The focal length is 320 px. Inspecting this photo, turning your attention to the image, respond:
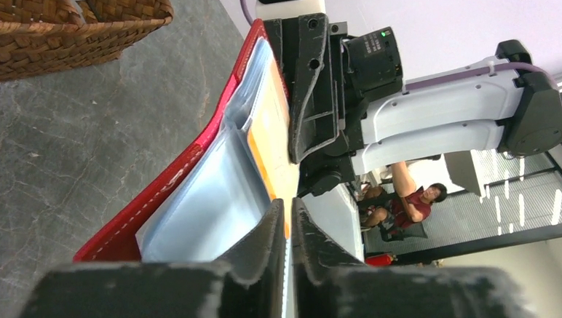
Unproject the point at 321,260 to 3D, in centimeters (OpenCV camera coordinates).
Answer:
(1.0, 2.5, 7.5)

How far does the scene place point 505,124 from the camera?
0.378m

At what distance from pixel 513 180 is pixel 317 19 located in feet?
15.974

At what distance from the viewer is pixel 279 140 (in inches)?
7.43

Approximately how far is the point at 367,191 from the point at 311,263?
3.892 meters

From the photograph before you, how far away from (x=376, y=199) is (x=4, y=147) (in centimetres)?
374.3

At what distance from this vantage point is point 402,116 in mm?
380

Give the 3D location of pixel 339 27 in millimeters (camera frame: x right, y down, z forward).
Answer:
(48, -107, 255)

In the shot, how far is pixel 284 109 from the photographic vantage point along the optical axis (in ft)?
0.667

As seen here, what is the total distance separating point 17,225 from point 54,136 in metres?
0.069

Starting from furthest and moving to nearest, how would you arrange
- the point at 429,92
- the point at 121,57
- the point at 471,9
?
the point at 471,9, the point at 429,92, the point at 121,57

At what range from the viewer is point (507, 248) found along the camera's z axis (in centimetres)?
375.4

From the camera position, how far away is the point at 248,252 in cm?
8.2

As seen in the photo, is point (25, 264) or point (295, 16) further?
point (295, 16)

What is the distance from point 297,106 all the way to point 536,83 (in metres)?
0.290

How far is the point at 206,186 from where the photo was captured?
121 mm

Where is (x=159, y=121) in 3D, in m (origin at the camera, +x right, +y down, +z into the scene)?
(-0.129, -0.040, 0.339)

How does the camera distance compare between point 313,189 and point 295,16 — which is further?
point 313,189

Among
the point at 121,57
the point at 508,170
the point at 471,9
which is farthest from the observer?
the point at 508,170

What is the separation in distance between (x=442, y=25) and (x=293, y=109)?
0.561 metres

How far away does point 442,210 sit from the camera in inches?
161.46

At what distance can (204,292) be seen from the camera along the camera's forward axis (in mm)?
32

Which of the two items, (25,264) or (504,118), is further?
(504,118)
